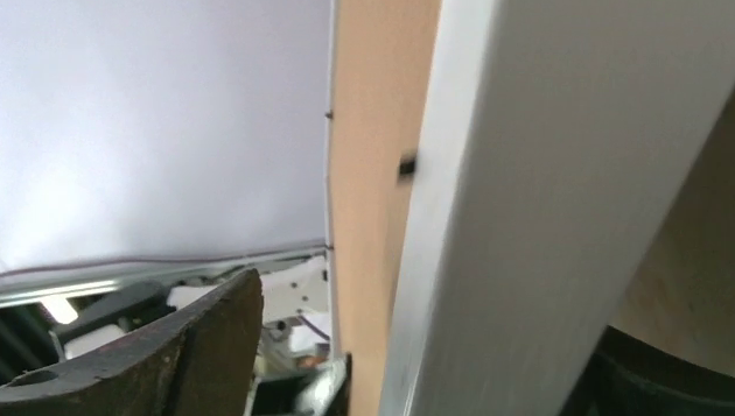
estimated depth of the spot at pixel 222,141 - 89.6 cm.
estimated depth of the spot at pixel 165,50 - 78.0 cm.
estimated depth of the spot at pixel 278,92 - 84.1 cm.
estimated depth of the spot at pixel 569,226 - 6.1 cm.
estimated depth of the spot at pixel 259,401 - 28.6 cm.
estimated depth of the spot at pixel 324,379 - 28.0 cm.
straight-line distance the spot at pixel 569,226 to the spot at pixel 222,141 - 88.7 cm.
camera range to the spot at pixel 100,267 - 107.0 cm.
